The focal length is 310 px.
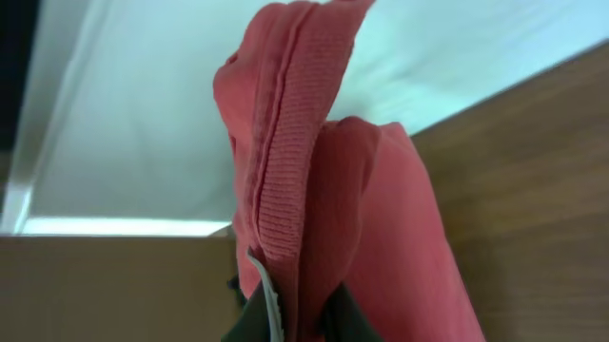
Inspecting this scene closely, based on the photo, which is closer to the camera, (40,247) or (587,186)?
(587,186)

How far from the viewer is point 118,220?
0.558 m

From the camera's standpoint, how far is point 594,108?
291 mm

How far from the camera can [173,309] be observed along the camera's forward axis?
557mm

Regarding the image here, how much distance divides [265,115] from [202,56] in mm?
185

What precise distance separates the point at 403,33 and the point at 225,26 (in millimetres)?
137

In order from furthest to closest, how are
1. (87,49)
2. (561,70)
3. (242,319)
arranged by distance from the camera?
(561,70) > (87,49) > (242,319)

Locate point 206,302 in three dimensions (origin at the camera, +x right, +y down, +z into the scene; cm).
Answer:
(-19.5, 25.7, 60.2)

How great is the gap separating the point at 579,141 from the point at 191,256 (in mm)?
614

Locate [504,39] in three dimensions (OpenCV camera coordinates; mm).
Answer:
(175, -116, 268)

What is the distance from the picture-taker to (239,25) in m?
0.214

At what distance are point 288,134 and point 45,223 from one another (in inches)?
23.23

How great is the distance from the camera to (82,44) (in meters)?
0.210

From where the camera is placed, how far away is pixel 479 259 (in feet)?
1.119

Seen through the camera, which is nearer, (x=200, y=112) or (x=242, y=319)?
(x=242, y=319)

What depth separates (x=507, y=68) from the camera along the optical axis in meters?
0.311

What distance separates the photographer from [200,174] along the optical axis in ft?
1.423
